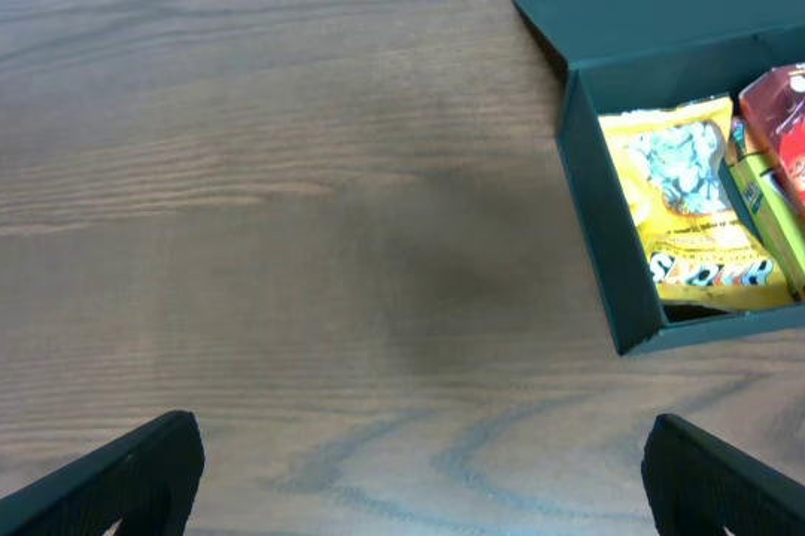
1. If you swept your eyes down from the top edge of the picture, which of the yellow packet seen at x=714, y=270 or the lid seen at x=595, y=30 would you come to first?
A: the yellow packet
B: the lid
B
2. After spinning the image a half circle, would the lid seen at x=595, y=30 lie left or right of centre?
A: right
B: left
B
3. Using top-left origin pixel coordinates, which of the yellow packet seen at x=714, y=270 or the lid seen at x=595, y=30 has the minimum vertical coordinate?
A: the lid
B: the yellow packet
A
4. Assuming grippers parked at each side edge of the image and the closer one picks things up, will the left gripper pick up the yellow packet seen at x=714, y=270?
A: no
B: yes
A
